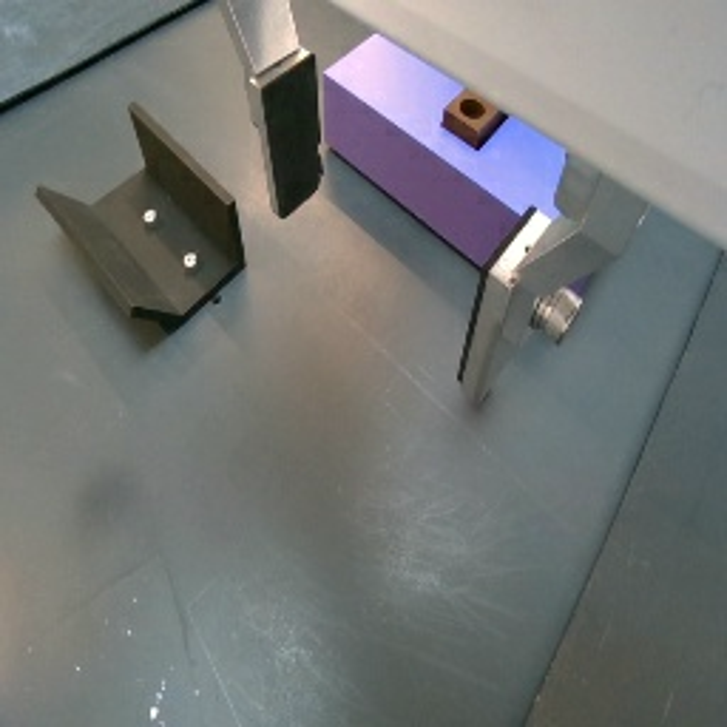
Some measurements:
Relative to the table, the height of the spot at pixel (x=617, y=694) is 3.2cm.
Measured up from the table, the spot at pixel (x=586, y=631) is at 1.6cm.
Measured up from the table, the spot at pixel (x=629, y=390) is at 0.0cm.
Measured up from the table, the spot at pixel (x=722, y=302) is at 1.8cm.
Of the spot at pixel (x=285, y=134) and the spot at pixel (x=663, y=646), the spot at pixel (x=285, y=134) is higher.
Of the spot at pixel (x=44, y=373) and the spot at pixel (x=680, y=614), the spot at pixel (x=680, y=614) is higher.
